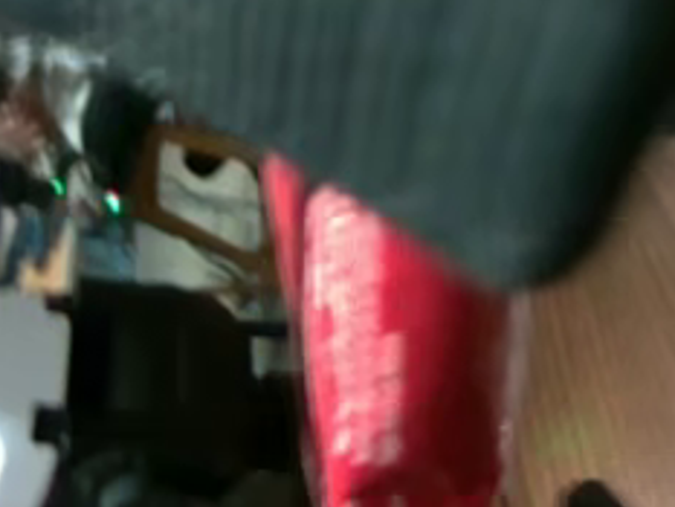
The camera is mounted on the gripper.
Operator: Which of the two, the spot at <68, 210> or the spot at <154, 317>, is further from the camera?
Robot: The spot at <68, 210>
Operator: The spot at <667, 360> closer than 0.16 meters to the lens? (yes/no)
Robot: No
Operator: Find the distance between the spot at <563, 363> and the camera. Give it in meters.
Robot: About 0.349 meters
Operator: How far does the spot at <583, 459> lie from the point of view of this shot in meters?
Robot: About 0.329 meters
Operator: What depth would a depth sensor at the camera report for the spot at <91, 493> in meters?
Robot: About 0.324 meters
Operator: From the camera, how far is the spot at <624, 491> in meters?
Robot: About 0.308 meters
